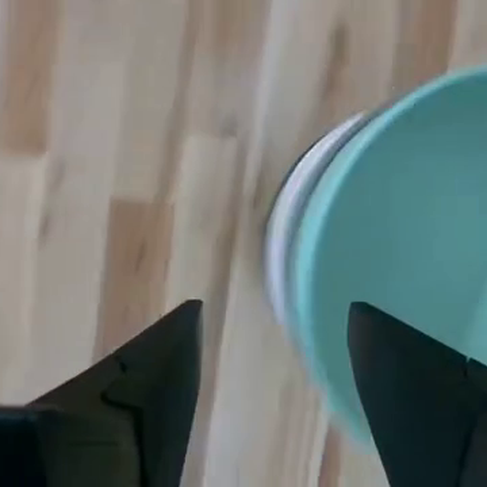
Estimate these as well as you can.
Operator: If we only count the gripper's forward direction, how far is the mint bowl at <486, 244> from the fingertips? Reply in plain English.
Robot: Looking down the gripper's axis, the fingertips are behind the mint bowl at <486, 244> by 0.098 meters.
Operator: State whether the mint bowl at <486, 244> appears left or right of the gripper. Reply in plain English.
Robot: Compared with the jaws, the mint bowl at <486, 244> is off to the right.
